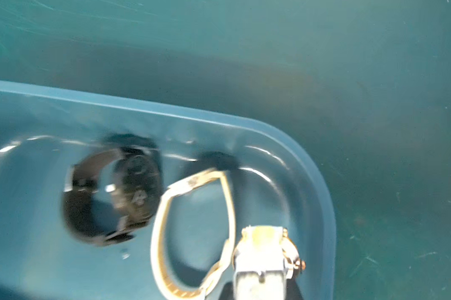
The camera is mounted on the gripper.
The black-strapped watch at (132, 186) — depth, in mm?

166 mm

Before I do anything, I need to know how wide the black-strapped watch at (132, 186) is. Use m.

0.061 m

